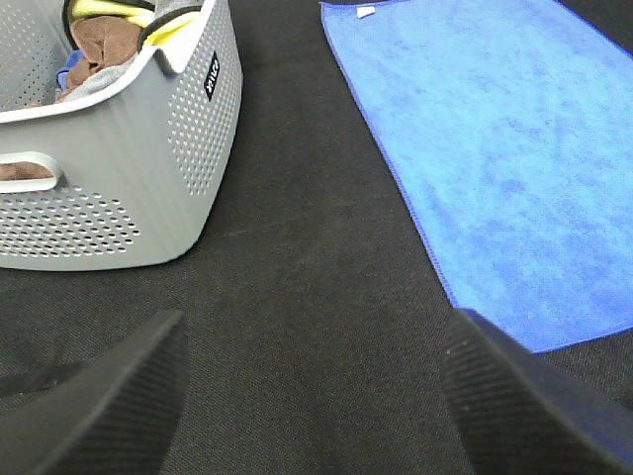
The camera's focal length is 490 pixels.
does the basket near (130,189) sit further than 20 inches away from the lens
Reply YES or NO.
NO

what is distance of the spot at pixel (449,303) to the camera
15.8 inches

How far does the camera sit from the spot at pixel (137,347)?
3.7 inches

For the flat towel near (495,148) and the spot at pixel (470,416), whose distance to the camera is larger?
The flat towel near (495,148)

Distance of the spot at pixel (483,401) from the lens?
3.9 inches

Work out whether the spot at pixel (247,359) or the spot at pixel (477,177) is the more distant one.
The spot at pixel (477,177)

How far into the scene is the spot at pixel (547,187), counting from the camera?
18.6 inches

